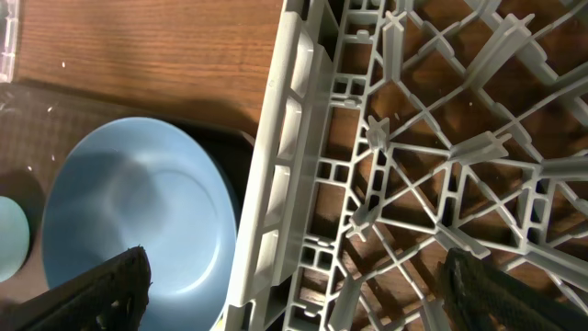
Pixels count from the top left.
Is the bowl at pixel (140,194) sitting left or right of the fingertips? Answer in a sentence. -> To line up with the bowl at pixel (140,194), the gripper must shift left.
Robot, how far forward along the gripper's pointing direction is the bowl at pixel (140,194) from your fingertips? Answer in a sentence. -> For the fingertips to be even with the bowl at pixel (140,194), the arm must advance 7.4 inches.
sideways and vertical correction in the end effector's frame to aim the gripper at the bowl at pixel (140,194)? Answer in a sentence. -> To line the gripper up with the bowl at pixel (140,194) in its own frame, it should move 6.1 inches left and 3.2 inches down.
